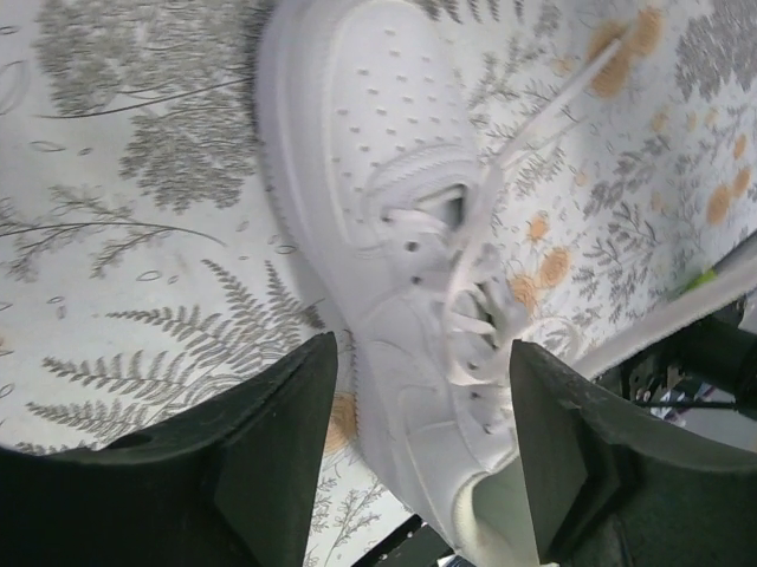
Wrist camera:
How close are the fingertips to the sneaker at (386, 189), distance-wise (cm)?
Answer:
7
